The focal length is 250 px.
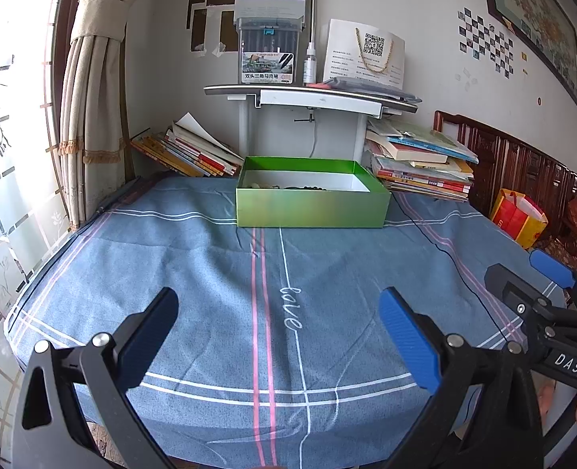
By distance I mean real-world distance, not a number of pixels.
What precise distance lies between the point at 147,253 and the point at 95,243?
12.1 centimetres

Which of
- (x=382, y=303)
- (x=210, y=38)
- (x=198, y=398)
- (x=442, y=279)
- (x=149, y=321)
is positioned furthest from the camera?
(x=210, y=38)

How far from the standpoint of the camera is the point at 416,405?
0.172 m

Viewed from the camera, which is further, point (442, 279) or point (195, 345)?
point (442, 279)

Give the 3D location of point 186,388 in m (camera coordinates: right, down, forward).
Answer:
(-0.091, 0.145, 0.181)

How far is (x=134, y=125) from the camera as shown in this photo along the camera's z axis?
0.515m

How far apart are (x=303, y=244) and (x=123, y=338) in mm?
337

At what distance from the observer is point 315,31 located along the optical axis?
1.750 ft

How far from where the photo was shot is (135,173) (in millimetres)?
559

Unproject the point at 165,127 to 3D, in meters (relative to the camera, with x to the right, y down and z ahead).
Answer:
(-0.382, -0.328, 0.643)

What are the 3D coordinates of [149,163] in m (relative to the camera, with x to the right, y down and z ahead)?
(-0.387, -0.193, 0.583)

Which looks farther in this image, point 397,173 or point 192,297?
point 397,173

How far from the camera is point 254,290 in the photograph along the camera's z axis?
30.0 centimetres

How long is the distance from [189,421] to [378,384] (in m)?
0.177

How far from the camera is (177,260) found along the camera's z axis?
33.4 centimetres

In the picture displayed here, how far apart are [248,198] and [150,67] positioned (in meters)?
0.578

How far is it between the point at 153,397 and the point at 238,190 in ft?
1.034

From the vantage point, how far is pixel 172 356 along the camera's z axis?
0.680ft

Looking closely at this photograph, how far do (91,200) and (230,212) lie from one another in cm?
30.5

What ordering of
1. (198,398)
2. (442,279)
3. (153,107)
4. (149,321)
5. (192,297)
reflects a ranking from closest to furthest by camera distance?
(149,321), (198,398), (192,297), (442,279), (153,107)

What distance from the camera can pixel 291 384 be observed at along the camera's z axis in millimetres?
199

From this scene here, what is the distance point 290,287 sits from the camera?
310 mm

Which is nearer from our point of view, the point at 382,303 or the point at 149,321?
the point at 149,321
